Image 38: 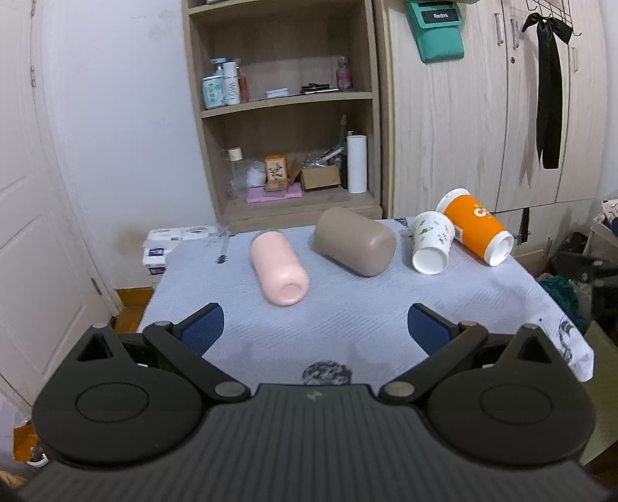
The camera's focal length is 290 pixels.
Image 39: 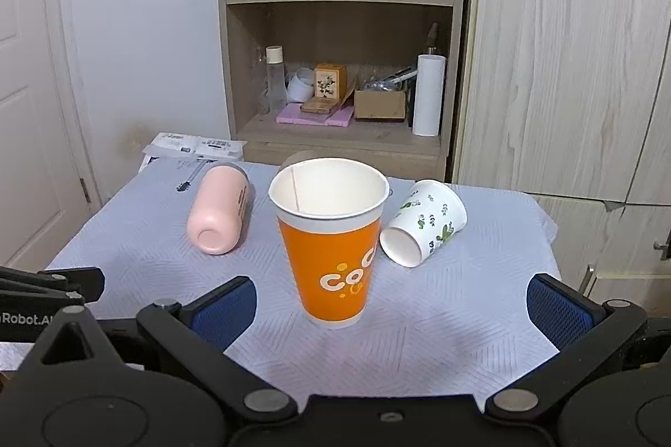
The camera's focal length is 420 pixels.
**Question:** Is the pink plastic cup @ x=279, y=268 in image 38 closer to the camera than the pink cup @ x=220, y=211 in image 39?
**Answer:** Yes.

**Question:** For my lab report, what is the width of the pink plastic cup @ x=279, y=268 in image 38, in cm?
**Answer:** 6.0 centimetres.

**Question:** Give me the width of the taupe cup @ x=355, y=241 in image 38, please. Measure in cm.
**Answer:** 7.8 centimetres.

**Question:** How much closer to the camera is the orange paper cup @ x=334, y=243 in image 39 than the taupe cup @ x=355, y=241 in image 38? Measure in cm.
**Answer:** 8.3 centimetres.

